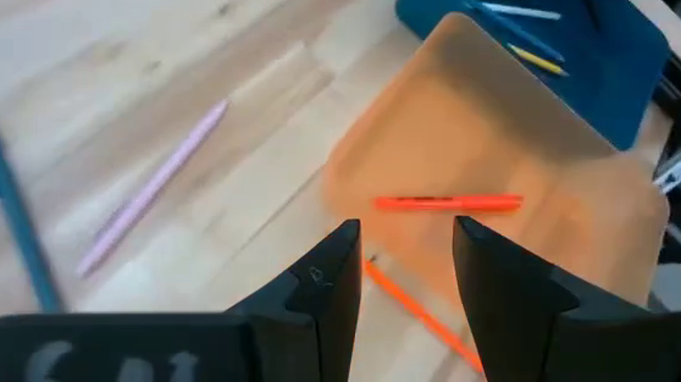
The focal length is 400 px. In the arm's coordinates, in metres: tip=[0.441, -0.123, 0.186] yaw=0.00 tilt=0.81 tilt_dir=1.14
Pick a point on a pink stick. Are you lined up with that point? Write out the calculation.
Pink stick: at (151, 188)
Going straight down, the gripper lands at: (275, 283)
Error right in the image ≈ -0.086 m
Error up in the image ≈ 0.058 m
Image right, in the arm's axes = (cos(yaw), sin(yaw)) = (cos(0.00), sin(0.00)) = (1.000, 0.000)
Image up, in the arm's axes = (-sin(yaw), cos(yaw)) = (0.000, 1.000)
Move = error right * image right + error up * image up = -0.086 * (1.000, 0.000) + 0.058 * (0.000, 1.000) = (-0.086, 0.058) m
Target = tip + move = (0.441, -0.123) + (-0.086, 0.058) = (0.355, -0.065) m
Length of the move = sqrt((-0.086)^2 + 0.058^2) = 0.104 m
Lined up (within 0.02 m)? 0.104 >= 0.02, so no
